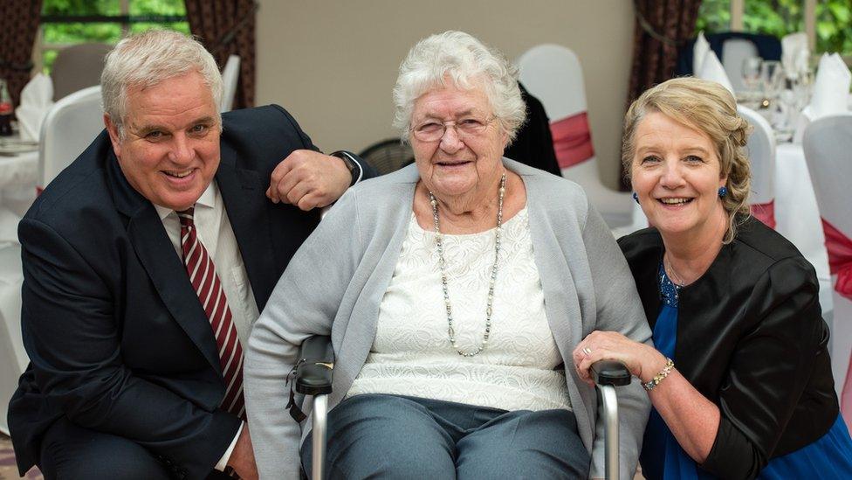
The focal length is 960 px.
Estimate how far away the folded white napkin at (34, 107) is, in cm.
392.6
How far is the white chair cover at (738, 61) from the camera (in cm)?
511.7
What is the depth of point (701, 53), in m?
4.24
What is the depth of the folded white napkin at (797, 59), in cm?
402.3
